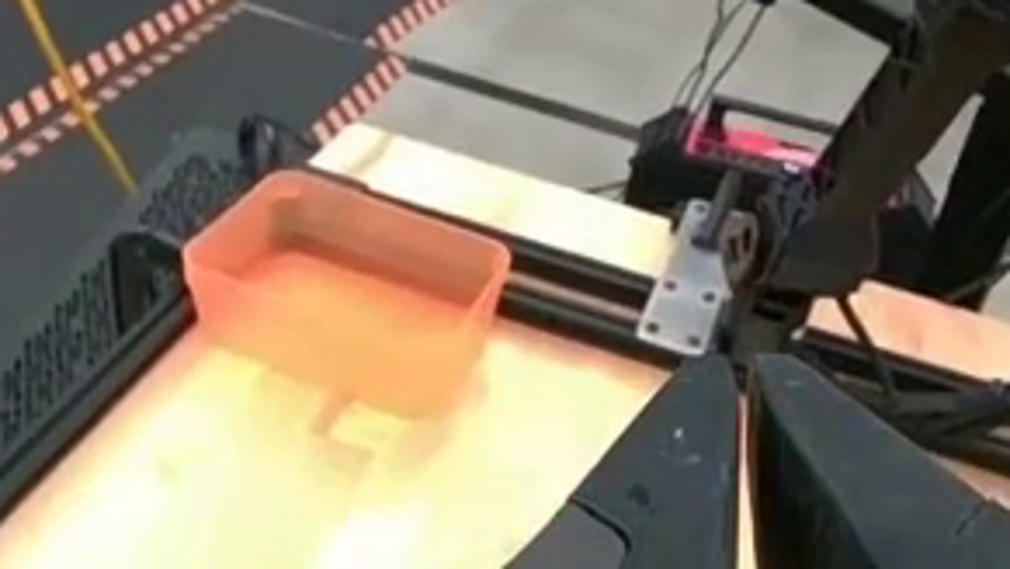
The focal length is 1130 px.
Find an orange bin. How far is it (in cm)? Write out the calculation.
Location: (289, 258)
Edge pixels: (198, 233), (480, 342)
Span in the image = √((480 − 198)² + (342 − 233)²) = 302 px
Real span ≈ 19.6 cm
Distance from the camera = focal length × real span ÷ span in the image = 1130 × 19.6 ÷ 302 = 73.3 cm
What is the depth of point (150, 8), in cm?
273.8
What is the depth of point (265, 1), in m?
2.884
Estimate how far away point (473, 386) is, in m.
0.748
